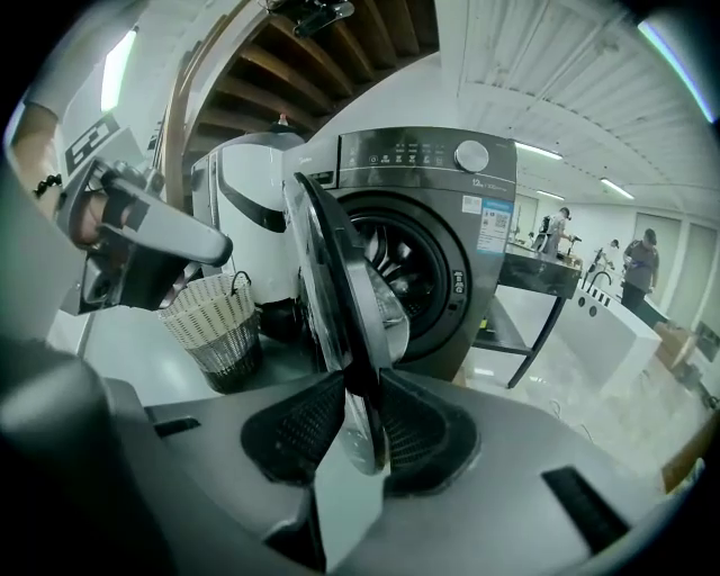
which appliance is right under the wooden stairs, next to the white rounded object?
the dark grey washing machine
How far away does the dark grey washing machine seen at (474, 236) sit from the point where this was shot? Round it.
About 30 centimetres.
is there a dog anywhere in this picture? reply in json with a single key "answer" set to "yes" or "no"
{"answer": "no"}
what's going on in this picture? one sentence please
a gripper is in front of a dark grey front-loading washing machine with its door open, with a woven basket beside it, wooden stairs above and people standing in the bright room behind.
